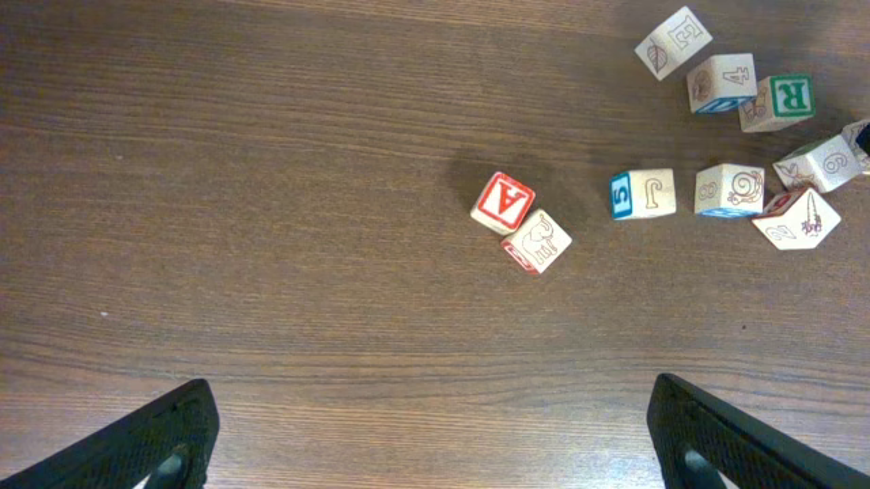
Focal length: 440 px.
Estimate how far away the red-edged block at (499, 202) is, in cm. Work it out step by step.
Real size ≈ 3.1 cm
Edges: (483, 193), (524, 216)
Apparent size = √((524 - 483)² + (216 - 193)²) = 47 px
Depth = focal length · real size / apparent size = 440 · 3.1 / 47 = 29.0 cm
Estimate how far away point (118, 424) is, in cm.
7.2
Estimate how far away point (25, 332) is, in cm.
29.2
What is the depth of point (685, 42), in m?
0.303
